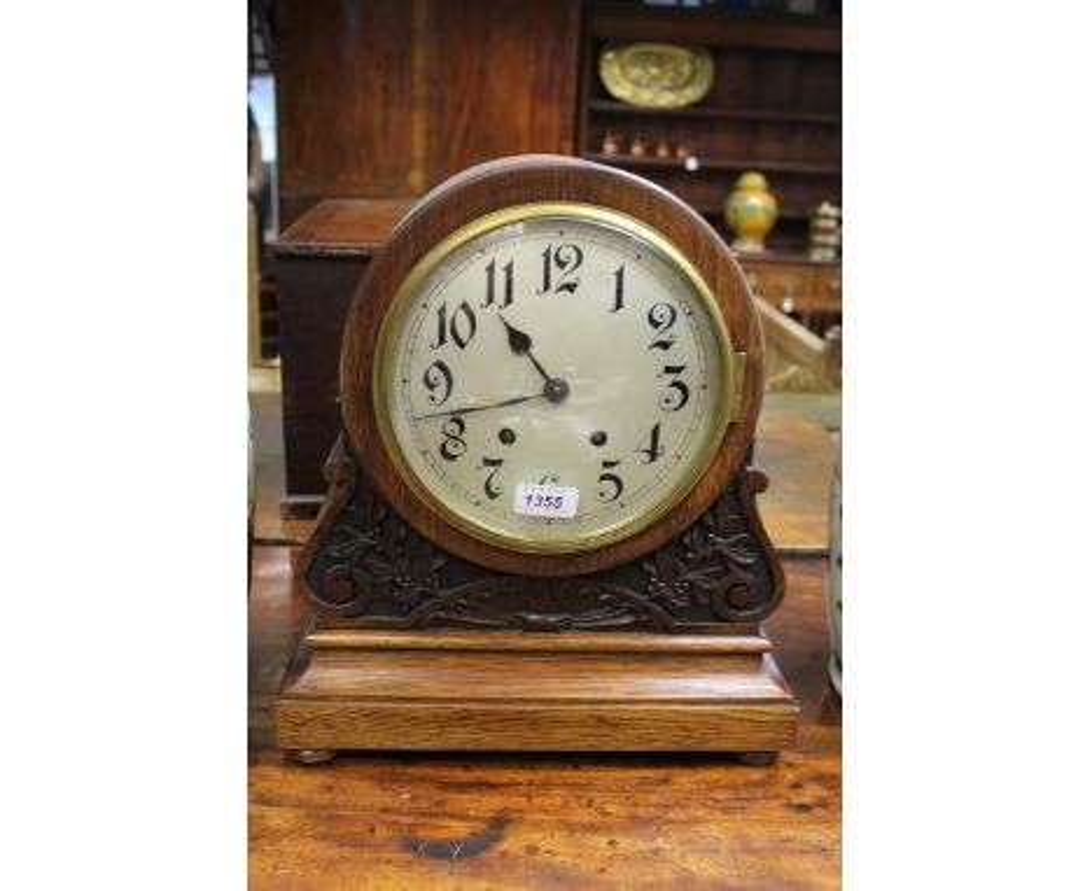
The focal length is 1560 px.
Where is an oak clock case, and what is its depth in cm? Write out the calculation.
Pixel: (542, 483)
Opposite edges: (519, 745), (575, 162)
Span in the image = sqrt((575 - 519)**2 + (745 - 162)**2) = 586 px
Real span ~ 38.6 cm
Distance from the camera = focal length * real span / span in the image = 1560 * 38.6 / 586 = 102.8 cm
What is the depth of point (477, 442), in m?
1.02
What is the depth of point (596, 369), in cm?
101.2
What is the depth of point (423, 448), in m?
1.02
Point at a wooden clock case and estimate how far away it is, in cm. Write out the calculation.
Pixel: (537, 614)
Opposite edges: (523, 749), (565, 162)
Span in the image = sqrt((565 - 523)**2 + (749 - 162)**2) = 589 px
Real span ~ 39.4 cm
Distance from the camera = focal length * real span / span in the image = 1560 * 39.4 / 589 = 104.4 cm
